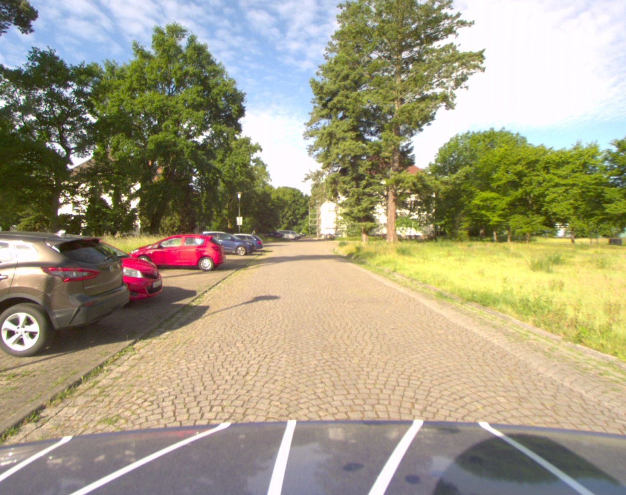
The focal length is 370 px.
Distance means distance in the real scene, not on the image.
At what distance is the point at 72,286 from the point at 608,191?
118 feet

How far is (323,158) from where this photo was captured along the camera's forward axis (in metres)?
38.3

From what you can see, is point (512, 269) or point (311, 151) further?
point (311, 151)

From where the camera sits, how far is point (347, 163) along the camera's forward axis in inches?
1367

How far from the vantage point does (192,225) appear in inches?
2468

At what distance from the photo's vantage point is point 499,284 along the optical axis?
11.3m

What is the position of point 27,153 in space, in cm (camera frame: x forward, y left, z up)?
(2875, 2320, 761)

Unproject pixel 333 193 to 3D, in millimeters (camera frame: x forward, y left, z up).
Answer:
(38668, -2049, 5574)

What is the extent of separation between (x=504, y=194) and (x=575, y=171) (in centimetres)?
641

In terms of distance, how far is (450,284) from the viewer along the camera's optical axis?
1079 cm

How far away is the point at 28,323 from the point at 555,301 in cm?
987

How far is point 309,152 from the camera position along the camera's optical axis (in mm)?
41321

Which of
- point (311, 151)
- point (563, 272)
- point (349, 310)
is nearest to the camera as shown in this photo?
point (349, 310)

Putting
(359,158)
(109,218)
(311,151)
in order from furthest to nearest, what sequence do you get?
1. (109,218)
2. (311,151)
3. (359,158)

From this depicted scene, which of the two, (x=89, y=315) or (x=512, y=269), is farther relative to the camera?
(x=512, y=269)

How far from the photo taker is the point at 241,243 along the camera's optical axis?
82.3ft

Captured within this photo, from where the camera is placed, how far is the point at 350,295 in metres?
9.75

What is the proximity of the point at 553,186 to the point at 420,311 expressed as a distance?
3713cm

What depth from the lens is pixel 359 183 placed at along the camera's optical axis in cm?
3692

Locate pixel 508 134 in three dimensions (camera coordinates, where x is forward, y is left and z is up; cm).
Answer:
(5852, -2966, 1736)

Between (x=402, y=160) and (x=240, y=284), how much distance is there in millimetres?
29112

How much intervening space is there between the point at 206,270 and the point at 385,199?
3100 centimetres

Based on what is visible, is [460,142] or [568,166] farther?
[460,142]
